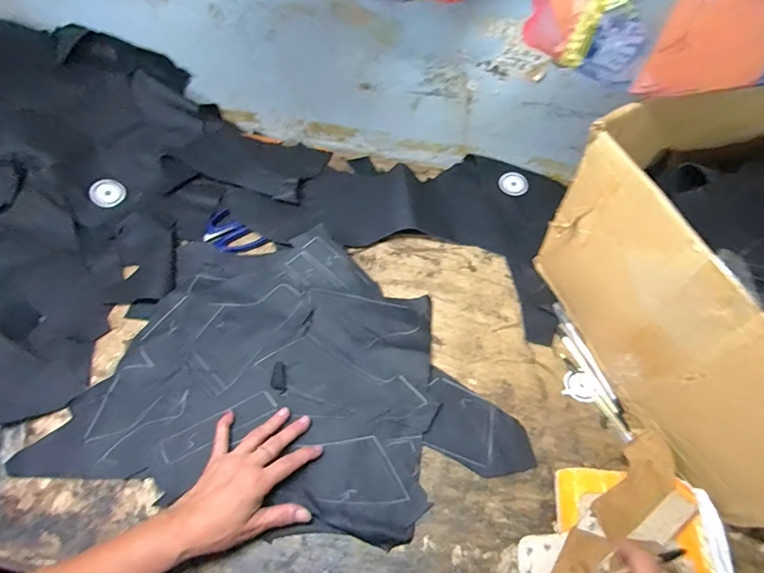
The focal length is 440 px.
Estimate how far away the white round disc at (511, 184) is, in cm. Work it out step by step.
Opposite edges: (497, 184), (528, 184)
Actual size ≈ 4.8 cm
Size in the image = 528 - 497 = 31 px
Depth = focal length · actual size / size in the image = 440 · 4.8 / 31 = 68.1 cm
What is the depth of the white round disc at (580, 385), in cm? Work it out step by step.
Opposite edges: (561, 391), (597, 391)
Actual size ≈ 4.2 cm
Size in the image = 597 - 561 = 36 px
Depth = focal length · actual size / size in the image = 440 · 4.2 / 36 = 51.3 cm
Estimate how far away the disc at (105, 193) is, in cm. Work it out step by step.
Opposite edges: (87, 193), (127, 193)
Actual size ≈ 5.7 cm
Size in the image = 127 - 87 = 40 px
Depth = focal length · actual size / size in the image = 440 · 5.7 / 40 = 62.7 cm
